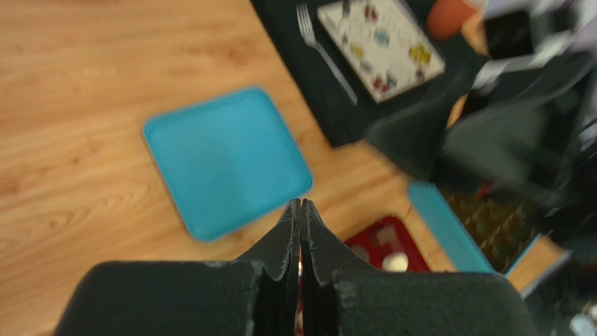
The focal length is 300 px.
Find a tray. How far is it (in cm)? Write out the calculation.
Pixel: (222, 145)
Edges: (167, 186), (288, 131)
Size in pixels = √((288 - 167)² + (186 - 131)²) = 133 px
Actual size ≈ 18.9 cm
Depth = focal length · actual size / size in pixels = 300 · 18.9 / 133 = 42.6 cm
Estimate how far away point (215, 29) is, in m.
0.503
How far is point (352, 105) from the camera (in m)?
0.519
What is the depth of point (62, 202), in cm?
35.2
